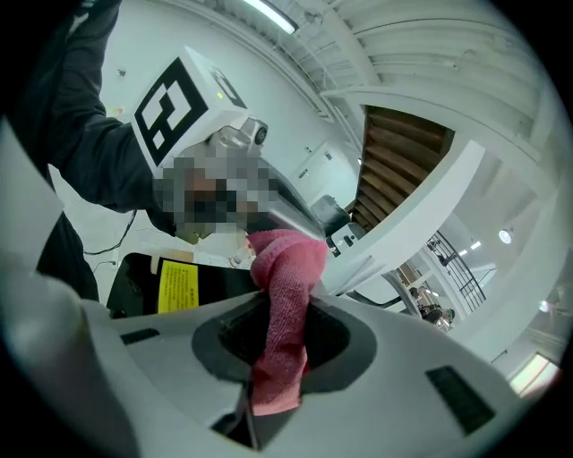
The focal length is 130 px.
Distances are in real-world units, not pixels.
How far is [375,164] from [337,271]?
2049 mm

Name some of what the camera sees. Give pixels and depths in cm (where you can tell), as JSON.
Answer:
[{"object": "cloth", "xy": [289, 301], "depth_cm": 8.3}, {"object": "sticker", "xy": [178, 287]}]

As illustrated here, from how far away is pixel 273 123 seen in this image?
2.486 metres

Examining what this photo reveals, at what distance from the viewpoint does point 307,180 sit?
12.184 feet

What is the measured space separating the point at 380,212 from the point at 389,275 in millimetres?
1759

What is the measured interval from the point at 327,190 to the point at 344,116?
2305mm

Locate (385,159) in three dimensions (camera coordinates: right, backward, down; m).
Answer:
(1.569, -1.695, -1.030)

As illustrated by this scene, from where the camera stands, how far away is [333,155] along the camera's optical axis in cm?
335.1

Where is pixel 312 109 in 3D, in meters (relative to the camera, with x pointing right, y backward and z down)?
(0.611, -2.425, -2.577)

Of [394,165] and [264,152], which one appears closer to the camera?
[394,165]

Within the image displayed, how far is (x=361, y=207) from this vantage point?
9.321 ft

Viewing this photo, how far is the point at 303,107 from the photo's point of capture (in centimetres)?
236.5

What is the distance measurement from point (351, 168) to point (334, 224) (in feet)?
8.310

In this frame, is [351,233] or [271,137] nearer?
[351,233]

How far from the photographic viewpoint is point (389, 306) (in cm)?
84.4

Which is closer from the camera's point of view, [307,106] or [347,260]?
[347,260]

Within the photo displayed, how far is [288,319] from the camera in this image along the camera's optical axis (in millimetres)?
79

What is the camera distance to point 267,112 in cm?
228.1
